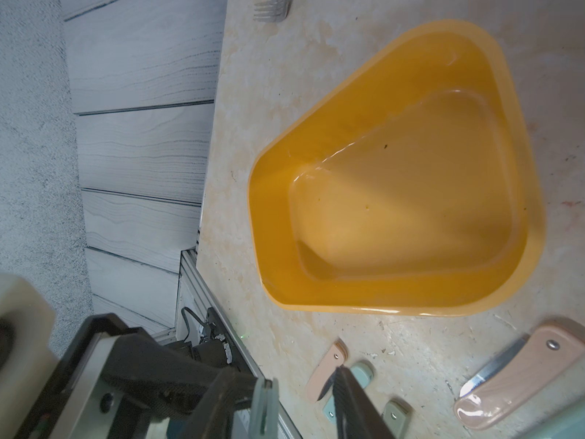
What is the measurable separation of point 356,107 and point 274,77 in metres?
0.195

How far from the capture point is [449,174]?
20.0 centimetres

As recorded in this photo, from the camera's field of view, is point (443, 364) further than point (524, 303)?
Yes

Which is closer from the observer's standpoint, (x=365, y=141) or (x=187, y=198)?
(x=365, y=141)

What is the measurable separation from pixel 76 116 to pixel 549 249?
845mm

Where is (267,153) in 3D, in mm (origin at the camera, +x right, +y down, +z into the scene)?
(-28, -66, 270)

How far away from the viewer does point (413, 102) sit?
0.211 m

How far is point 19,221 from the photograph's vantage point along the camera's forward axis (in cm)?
63.3

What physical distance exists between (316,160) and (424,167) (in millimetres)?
119

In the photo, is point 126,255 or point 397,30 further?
point 126,255

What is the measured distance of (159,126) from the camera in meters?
0.556

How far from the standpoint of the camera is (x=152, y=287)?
0.731 metres

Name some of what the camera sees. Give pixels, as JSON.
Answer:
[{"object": "knife", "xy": [262, 403]}]

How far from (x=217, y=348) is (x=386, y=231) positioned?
1.290ft

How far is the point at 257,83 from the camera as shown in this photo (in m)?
0.394

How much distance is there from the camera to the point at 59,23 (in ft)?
1.718

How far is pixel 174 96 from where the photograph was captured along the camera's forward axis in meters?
0.533

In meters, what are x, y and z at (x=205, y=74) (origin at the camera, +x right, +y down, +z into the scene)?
(-0.181, -0.279, 0.518)
